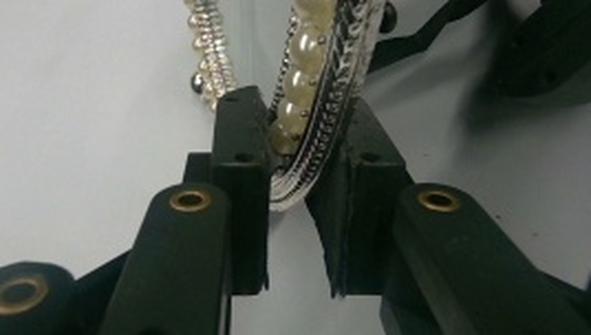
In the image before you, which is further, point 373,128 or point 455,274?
point 373,128

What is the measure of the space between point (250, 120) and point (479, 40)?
3.87 inches

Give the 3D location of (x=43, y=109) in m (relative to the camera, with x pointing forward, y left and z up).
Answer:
(0.211, 0.117, 0.027)

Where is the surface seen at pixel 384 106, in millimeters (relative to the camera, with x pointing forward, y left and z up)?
(158, -29, 20)

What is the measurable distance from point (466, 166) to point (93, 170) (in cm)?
13.5

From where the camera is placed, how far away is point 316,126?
8.7cm

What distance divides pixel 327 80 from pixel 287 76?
10 mm

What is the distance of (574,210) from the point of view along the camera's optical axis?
12.7 cm

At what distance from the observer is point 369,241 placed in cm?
8.6

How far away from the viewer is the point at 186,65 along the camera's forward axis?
0.20m

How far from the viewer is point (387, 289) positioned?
8.8 cm

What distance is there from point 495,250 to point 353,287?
0.03 metres

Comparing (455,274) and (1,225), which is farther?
(1,225)

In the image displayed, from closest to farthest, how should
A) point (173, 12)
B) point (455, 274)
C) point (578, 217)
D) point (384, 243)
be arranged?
point (455, 274)
point (384, 243)
point (578, 217)
point (173, 12)

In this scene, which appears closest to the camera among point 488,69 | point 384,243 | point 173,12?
point 384,243

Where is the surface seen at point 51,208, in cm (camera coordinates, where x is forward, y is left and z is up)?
(17.9, 9.5, -1.6)

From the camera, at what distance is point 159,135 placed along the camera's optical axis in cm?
18.1

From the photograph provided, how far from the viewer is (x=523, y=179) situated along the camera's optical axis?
0.440 ft

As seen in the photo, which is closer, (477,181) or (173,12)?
(477,181)

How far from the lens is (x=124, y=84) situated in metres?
0.20

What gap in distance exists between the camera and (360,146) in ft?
0.28

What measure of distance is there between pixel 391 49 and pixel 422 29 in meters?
0.01

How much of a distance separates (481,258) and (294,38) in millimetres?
46
